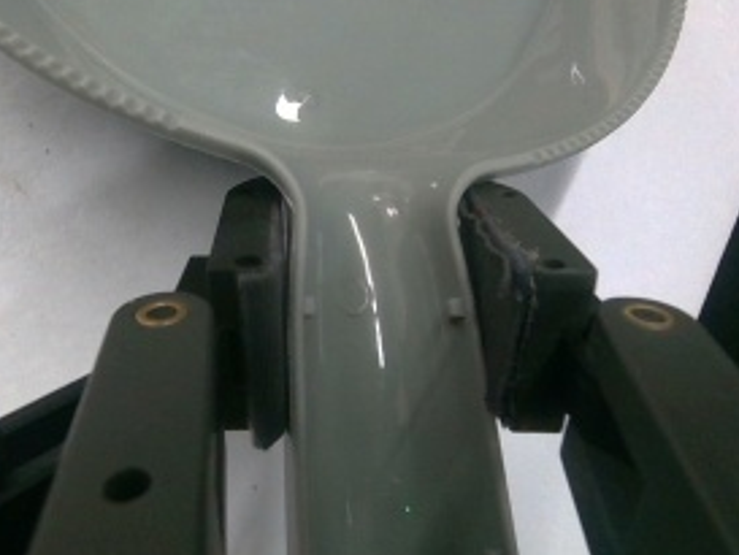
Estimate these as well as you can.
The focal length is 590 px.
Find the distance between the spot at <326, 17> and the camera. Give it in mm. around 135 mm
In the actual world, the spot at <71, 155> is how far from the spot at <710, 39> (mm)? around 193 mm
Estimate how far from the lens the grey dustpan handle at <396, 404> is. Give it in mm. around 87 mm
